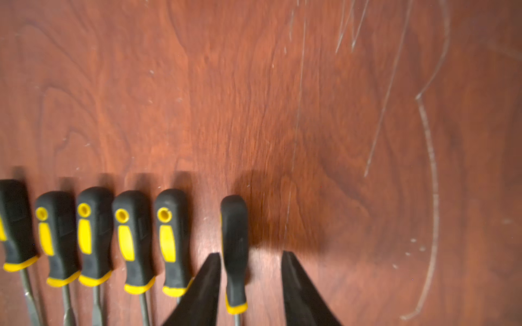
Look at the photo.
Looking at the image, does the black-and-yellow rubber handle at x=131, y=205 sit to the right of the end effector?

no

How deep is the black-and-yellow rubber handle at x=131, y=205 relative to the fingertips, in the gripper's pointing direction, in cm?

roughly 2.0 cm

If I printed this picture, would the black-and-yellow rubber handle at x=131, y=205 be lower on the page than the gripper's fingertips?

no

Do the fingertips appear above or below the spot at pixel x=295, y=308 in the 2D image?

above

